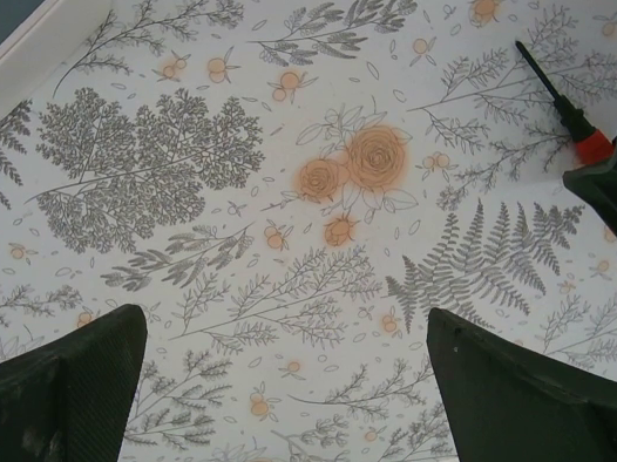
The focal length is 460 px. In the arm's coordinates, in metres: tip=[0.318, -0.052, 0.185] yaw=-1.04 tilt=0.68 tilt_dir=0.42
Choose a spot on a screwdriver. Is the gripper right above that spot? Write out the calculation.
Screwdriver: pixel (594, 147)
Going straight down, the gripper lands at: (263, 237)
Offset right in the image ≈ 0.228 m
Offset up in the image ≈ 0.062 m
Image right, in the arm's axes = (cos(yaw), sin(yaw)) = (cos(-1.04), sin(-1.04)) = (0.506, -0.862)
Image up, in the arm's axes = (-sin(yaw), cos(yaw)) = (0.862, 0.506)
Move = offset right × image right + offset up × image up = 0.228 × (0.506, -0.862) + 0.062 × (0.862, 0.506) = (0.169, -0.165) m
Target = tip + move = (0.318, -0.052) + (0.169, -0.165) = (0.487, -0.217) m
Distance to move = √(0.169² + (-0.165)²) = 0.236 m
Lined up (within 0.02 m)? 0.236 ≥ 0.02, so no
